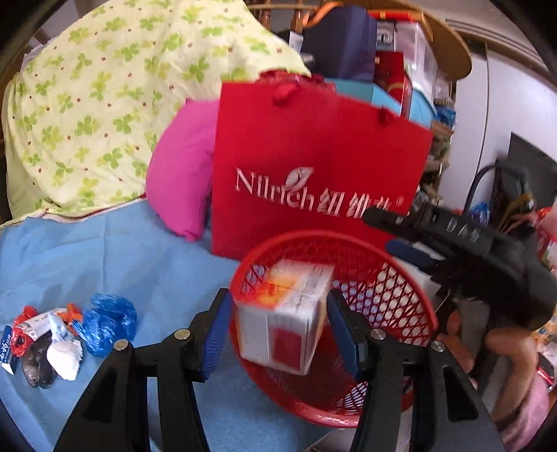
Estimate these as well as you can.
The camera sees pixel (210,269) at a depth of 15.6 inches.
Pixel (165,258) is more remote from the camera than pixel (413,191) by 3.9 inches.
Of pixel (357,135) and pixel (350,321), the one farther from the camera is pixel (357,135).
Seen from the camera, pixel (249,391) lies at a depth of 8.6 inches.
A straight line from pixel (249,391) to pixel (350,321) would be 8.5 inches long.
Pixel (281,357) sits 4.6 inches from the camera.
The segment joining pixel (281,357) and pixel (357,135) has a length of 10.3 inches.
